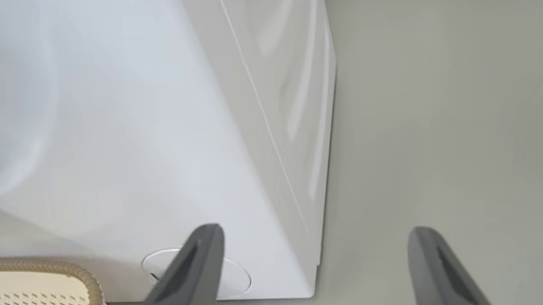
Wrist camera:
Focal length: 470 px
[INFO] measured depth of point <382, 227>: 20 in
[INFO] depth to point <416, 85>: 25 in
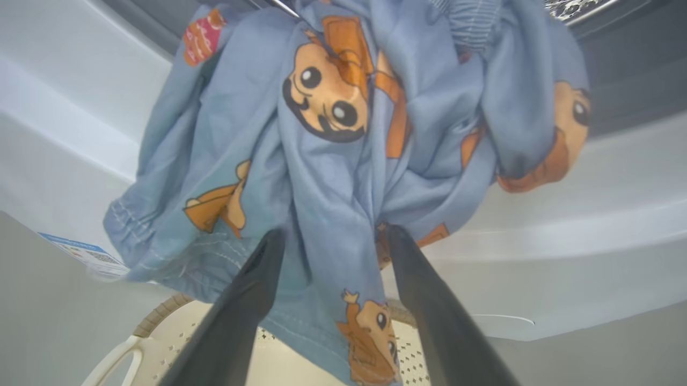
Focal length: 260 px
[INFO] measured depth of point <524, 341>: 14 in
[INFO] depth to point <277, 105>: 3 in
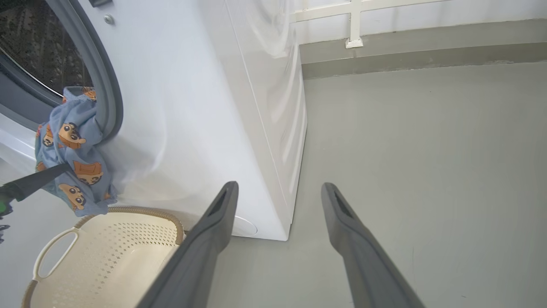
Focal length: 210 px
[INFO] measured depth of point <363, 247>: 3 in
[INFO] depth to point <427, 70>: 30 in
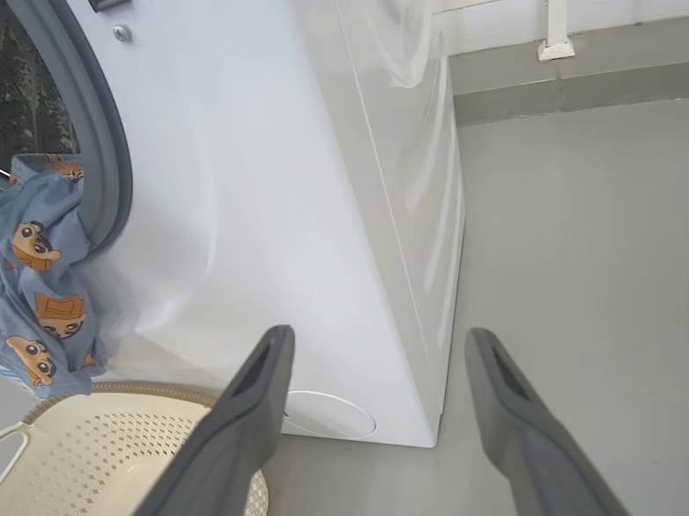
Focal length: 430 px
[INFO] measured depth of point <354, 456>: 18 in
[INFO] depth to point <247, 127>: 8 in
